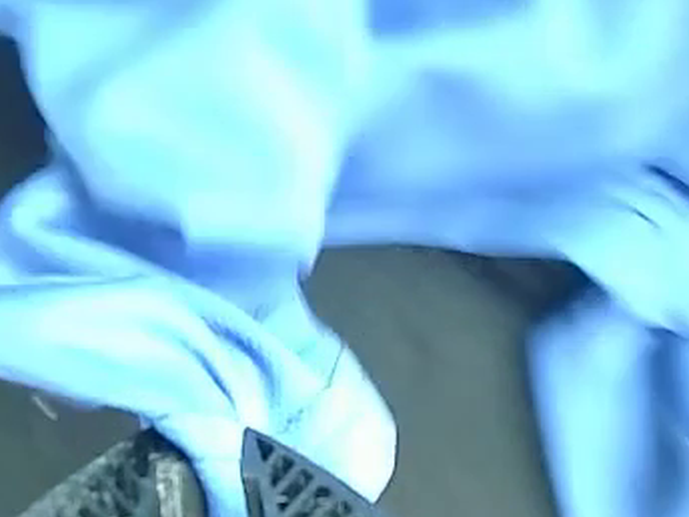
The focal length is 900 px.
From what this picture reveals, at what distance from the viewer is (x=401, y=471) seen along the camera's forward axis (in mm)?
245

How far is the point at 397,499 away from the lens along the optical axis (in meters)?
0.246

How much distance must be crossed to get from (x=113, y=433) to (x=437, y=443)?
0.088 m

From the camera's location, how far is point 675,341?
230mm

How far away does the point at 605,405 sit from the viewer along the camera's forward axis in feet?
0.759

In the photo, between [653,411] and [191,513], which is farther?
[653,411]

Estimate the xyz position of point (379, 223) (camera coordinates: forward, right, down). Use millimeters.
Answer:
(227, 9, -9)

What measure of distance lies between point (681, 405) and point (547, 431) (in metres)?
0.034

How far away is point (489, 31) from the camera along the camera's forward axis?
20.1 centimetres

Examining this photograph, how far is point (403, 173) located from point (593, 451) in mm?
88

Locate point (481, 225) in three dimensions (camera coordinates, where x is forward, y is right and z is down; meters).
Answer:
(0.230, 0.034, -0.008)

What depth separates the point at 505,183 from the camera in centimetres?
22.0

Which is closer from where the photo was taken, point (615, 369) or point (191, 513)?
point (191, 513)

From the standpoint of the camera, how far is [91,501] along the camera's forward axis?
111 mm

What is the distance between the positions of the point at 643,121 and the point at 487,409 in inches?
3.29

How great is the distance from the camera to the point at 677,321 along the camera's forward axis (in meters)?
0.225
